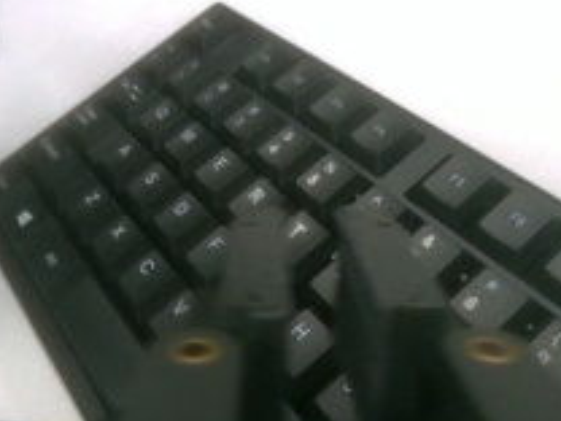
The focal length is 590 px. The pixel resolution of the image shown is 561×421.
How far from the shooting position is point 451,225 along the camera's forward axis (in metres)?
0.154

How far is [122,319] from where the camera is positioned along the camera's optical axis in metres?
0.162

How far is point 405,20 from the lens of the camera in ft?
0.783

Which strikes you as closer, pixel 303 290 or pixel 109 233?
pixel 303 290

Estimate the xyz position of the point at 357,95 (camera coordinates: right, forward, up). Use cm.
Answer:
(2.4, 18.6, 3.6)

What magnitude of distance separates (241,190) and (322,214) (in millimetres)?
28

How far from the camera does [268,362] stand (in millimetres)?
73

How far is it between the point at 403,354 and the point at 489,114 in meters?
0.148

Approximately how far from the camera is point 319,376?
13.7 centimetres

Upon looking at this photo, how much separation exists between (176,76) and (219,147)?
0.139ft

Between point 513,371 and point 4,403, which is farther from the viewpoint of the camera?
point 4,403

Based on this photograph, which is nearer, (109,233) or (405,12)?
(109,233)

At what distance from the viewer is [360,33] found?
0.788ft

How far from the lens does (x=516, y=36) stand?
0.718ft

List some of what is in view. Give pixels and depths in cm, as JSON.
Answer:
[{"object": "keys", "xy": [227, 179], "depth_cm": 17.9}]

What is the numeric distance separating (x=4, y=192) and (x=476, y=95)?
0.169 m

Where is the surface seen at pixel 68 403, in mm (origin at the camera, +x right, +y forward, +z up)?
(-63, 170, -57)

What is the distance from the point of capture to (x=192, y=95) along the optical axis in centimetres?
21.1
